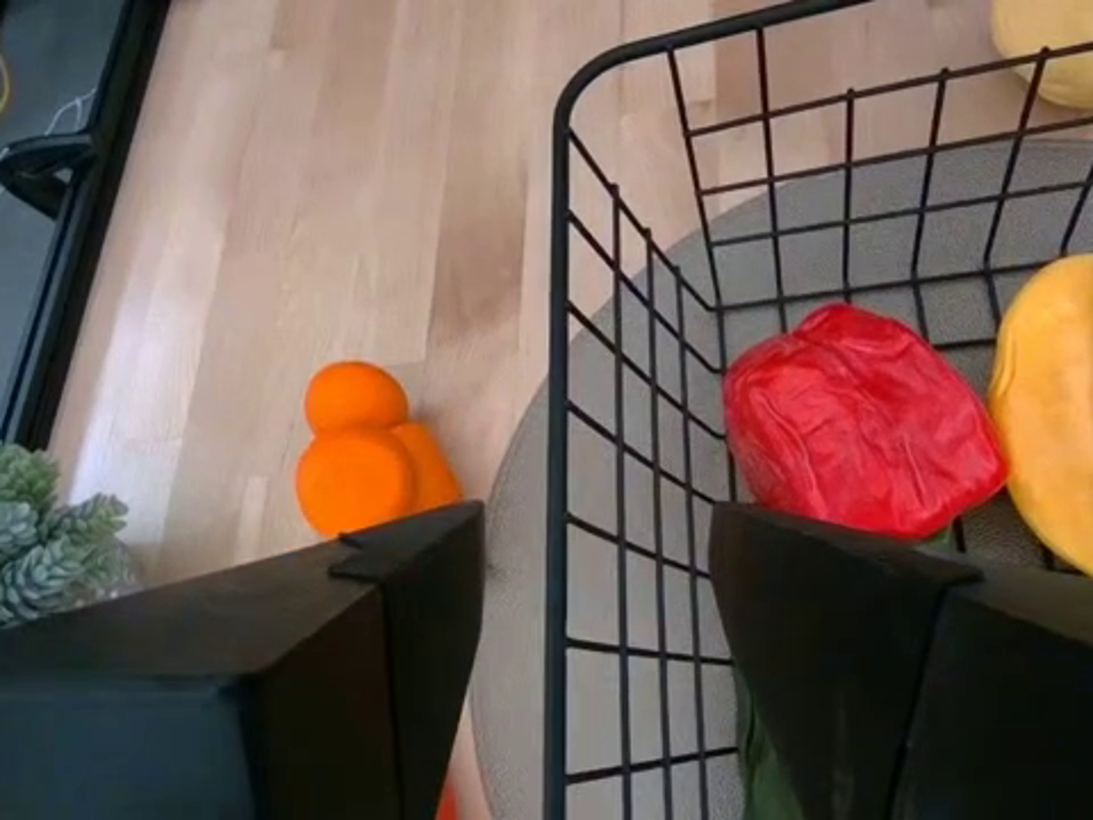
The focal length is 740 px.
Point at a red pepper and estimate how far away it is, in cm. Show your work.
Pixel: (864, 422)
Opposite edges: (750, 492), (958, 374)
Span in pixels = sqrt((958 - 750)^2 + (492 - 374)^2) = 239 px
Physical span: about 7.1 cm
Depth = focal length * physical span / span in pixels = 740 * 7.1 / 239 = 22.0 cm
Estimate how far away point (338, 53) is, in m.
0.47
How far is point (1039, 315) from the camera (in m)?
0.23
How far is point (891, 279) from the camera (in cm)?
29.5
